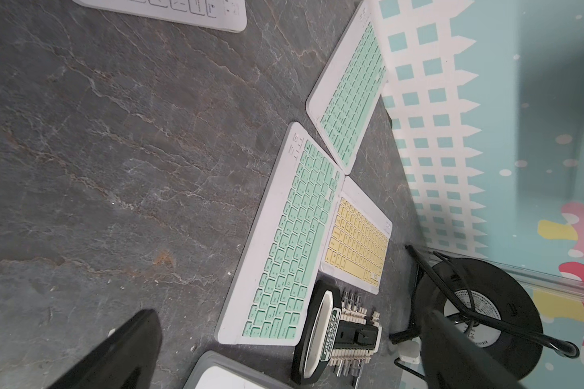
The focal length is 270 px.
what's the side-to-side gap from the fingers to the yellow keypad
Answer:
Right 128mm.
